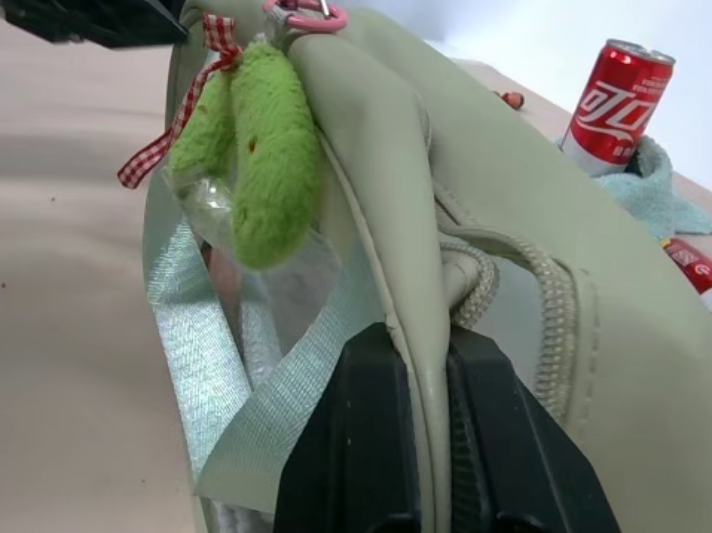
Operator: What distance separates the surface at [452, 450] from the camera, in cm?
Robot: 7.3 cm
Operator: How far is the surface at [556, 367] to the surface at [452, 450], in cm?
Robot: 2.7 cm
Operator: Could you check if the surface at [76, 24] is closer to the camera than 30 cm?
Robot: yes
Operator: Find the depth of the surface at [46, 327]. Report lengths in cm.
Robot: 27.3 cm
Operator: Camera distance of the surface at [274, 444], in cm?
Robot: 12.2 cm
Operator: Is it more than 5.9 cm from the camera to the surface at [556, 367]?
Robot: yes
